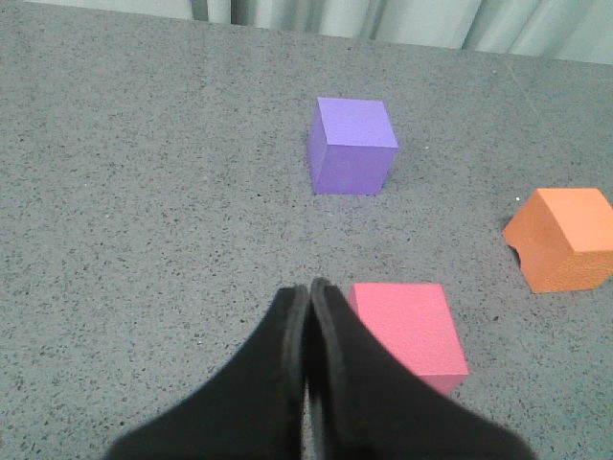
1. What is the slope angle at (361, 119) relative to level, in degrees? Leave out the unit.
0
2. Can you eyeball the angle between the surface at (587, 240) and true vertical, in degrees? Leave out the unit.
89
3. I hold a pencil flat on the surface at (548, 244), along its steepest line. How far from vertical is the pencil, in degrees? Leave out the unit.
1
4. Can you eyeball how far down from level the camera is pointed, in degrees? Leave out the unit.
51
